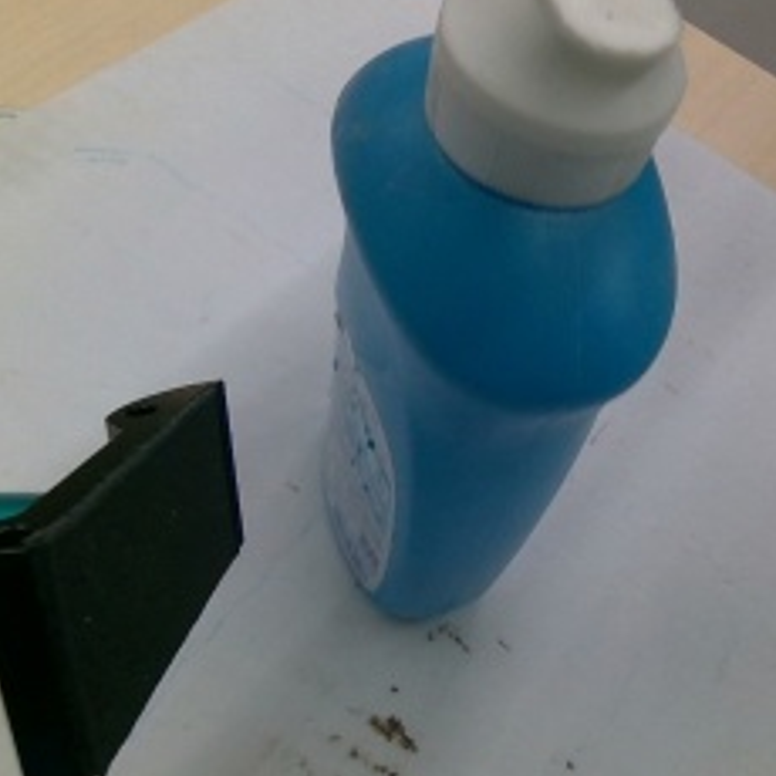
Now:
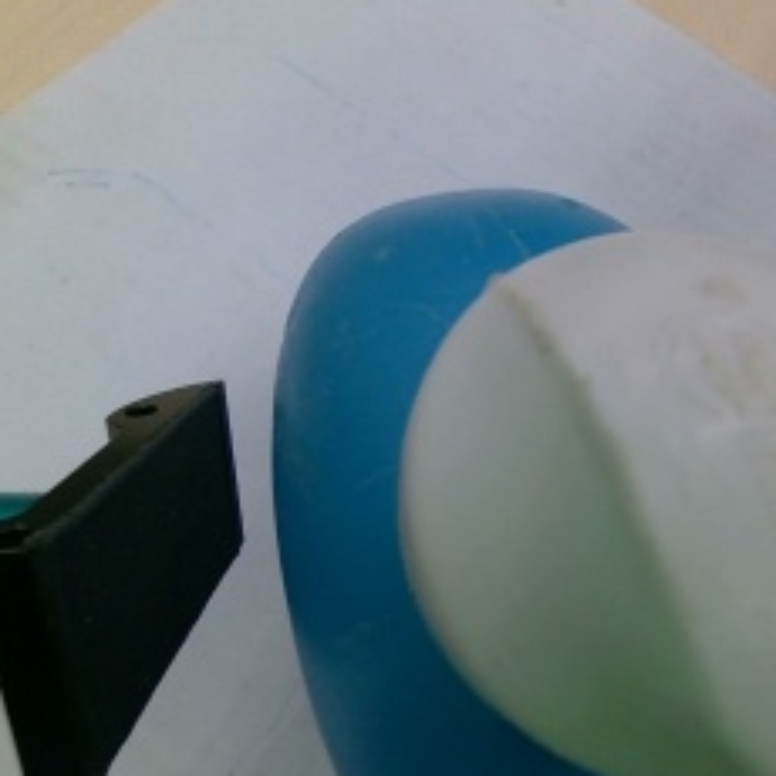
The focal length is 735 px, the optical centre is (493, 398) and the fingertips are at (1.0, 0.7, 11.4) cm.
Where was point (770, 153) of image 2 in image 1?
[676, 171]
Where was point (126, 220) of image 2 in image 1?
[141, 190]
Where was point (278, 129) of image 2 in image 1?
[271, 129]
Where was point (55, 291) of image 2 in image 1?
[79, 240]
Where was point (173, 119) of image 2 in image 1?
[182, 116]
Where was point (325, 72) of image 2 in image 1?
[311, 89]
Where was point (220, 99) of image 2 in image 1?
[223, 104]
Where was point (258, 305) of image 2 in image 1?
[252, 258]
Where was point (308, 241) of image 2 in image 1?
[297, 215]
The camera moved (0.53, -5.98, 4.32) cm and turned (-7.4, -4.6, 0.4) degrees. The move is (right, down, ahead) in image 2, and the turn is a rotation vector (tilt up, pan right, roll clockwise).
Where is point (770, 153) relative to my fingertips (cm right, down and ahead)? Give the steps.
Match in image 1: (676, 171)
Lens distortion: small
Without the rotation = (676, 171) rotated by (7.4, 4.6, -0.4) degrees = (749, 53)
Shift in y = 53 - 153 = -100 px
Pixels from centre = 53 - 398 = -345 px
Depth = (focal length × move down - pixels from centre × move ahead) / shift = (735 × (-5.98) - (-345) × 4.32) / (-100) = (-4395.3 - (-1490.4)) / (-100) = -2904.9 / (-100) = 29.0 cm
Right of the camera ≈ 11.1 cm
Down from the camera ≈ -9.8 cm
Offset = (right, down, depth) - fingertips = (11.1, -9.8, 29.0) - (1.0, 0.7, 11.4) = (10.1, -10.5, 17.6) cm
Between the fingers? no
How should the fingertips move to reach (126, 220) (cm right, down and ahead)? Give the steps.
Match in image 1: (141, 190)
Lens distortion: small
Without the rotation = (141, 190) rotated by (7.4, 4.6, -0.4) degrees = (195, 95)
Shift in y = 95 - 220 = -125 px
Pixels from centre = 95 - 398 = -303 px
Depth = (focal length × move down - pixels from centre × move ahead) / shift = (735 × (-5.98) - (-303) × 4.32) / (-125) = (-4395.3 - (-1308.96)) / (-125) = -3086.34 / (-125) = 24.7 cm
Right of the camera = (x - centre x) × depth / focal length = (126 - 493) × 24.7 / 735 = -12.3 cm
Down from the camera = (y - centre y) × depth / focal length = (220 - 398) × 24.7 / 735 = -6.0 cm
Offset = (right, down, depth) - fingertips = (-12.3, -6.0, 24.7) - (1.0, 0.7, 11.4) = (-13.3, -6.7, 13.3) cm
Between the fingers? no
